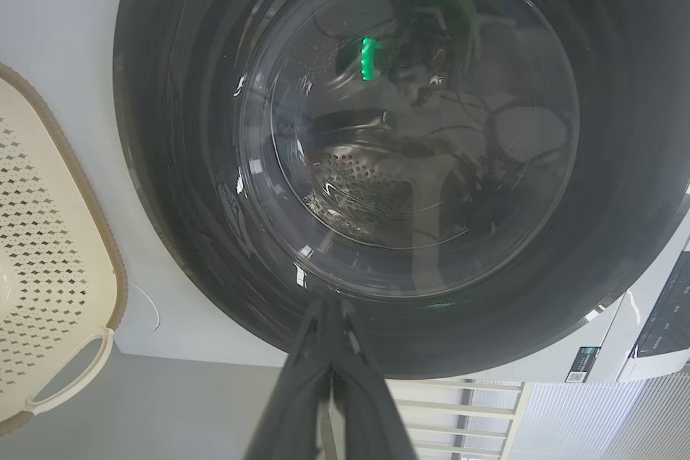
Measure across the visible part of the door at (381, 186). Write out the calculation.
Real span ≈ 44.0 cm
Endpoints: (138, 186), (686, 186)
Span in pixels = 686 − 138 = 548 px
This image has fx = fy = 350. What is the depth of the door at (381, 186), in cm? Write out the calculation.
Distance from the camera = focal length × real span / span in pixels = 350 × 44.0 / 548 = 28.1 cm
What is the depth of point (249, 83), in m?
0.31
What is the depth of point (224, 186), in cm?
33.0
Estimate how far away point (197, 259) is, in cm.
35.0
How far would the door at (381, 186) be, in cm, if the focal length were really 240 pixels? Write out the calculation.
Distance from the camera = focal length × real span / span in pixels = 240 × 44.0 / 548 = 19.3 cm
